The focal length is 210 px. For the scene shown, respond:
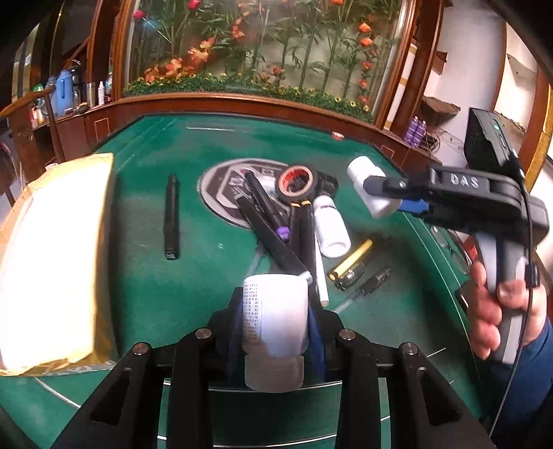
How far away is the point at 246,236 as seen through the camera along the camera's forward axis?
0.781 feet

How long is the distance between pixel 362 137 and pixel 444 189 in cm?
140.1

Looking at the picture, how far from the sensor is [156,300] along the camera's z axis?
0.161 m

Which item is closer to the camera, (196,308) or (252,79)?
(196,308)

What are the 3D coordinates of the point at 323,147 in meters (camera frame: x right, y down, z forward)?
(0.133, -0.240, 0.517)

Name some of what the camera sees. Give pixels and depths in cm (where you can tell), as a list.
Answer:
- white pill bottle (275, 311): 9.4 cm
- gold padded envelope (52, 263)
- green table (166, 287): 17.3 cm
- wooden rail (242, 104): 105.4 cm
- grey round emblem (221, 193): 28.5 cm

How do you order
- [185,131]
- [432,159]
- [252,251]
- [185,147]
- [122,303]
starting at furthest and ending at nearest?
[432,159] → [185,131] → [185,147] → [252,251] → [122,303]

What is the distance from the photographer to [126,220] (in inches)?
8.53

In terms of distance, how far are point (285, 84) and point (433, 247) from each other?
126.2 cm

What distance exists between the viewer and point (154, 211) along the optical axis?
237 mm

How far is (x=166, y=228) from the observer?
0.697 feet

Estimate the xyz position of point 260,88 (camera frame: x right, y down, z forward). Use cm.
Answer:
(-8.2, -93.0, 107.4)

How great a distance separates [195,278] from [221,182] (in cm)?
17.3

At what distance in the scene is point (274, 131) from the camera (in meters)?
0.542

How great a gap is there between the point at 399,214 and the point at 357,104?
1203mm

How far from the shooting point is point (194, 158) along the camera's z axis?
0.349m

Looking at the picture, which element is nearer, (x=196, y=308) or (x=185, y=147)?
(x=196, y=308)

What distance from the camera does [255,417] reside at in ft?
0.366
